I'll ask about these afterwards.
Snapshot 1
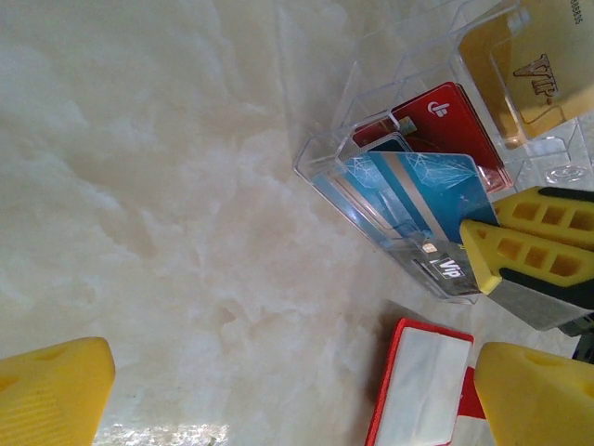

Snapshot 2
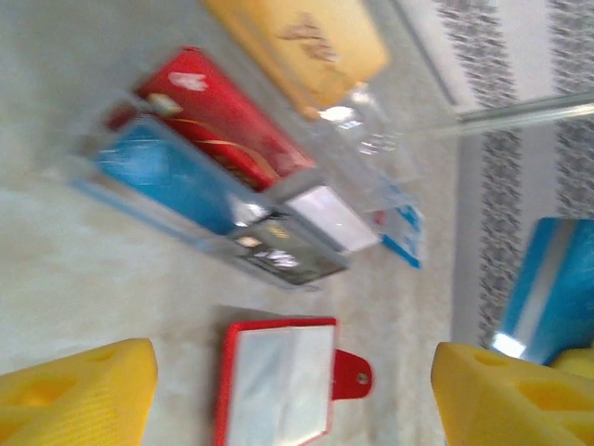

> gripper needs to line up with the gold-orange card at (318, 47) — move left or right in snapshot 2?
Right
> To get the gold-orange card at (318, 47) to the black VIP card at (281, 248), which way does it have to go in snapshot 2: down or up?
Down
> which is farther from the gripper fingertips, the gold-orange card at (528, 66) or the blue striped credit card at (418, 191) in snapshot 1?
The gold-orange card
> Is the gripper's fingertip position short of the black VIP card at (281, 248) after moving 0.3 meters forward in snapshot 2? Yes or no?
No
